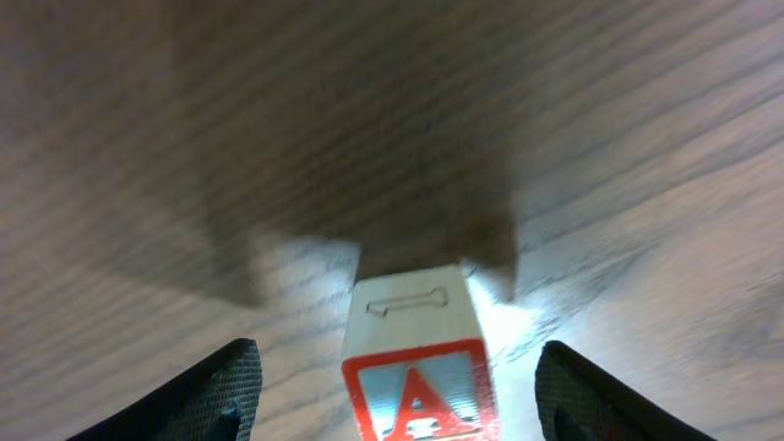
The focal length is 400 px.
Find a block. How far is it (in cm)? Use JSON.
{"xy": [414, 355], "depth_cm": 7.9}
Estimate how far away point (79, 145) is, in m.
0.092
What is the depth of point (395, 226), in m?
0.100
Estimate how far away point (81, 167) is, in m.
0.094
